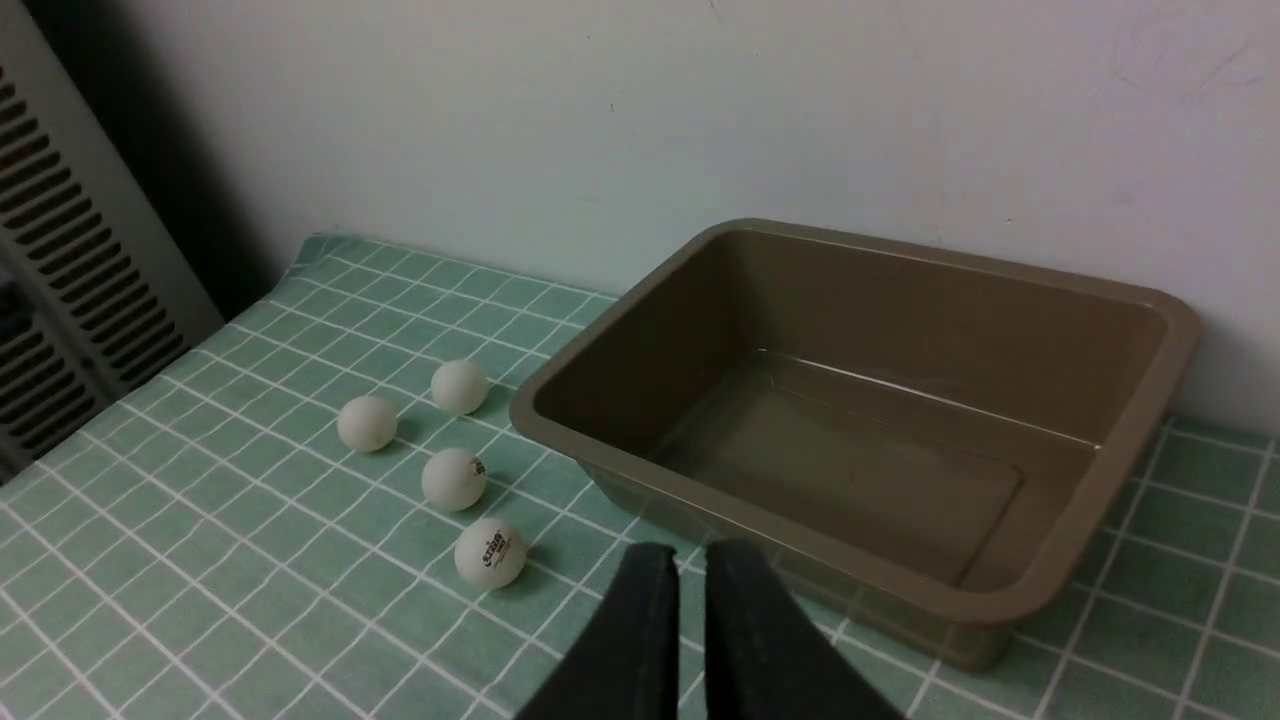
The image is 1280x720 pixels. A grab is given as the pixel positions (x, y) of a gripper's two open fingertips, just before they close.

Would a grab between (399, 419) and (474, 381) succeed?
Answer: No

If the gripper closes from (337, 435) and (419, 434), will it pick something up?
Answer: Yes

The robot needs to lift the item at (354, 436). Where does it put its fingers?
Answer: [[336, 459], [413, 416]]

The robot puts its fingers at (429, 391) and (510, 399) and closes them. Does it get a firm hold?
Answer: Yes

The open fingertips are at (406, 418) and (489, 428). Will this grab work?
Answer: No

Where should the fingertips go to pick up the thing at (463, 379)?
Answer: [[427, 417], [502, 381]]

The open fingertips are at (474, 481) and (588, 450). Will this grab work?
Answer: No

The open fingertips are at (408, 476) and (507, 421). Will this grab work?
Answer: No

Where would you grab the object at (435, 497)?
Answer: [[418, 517], [503, 470]]

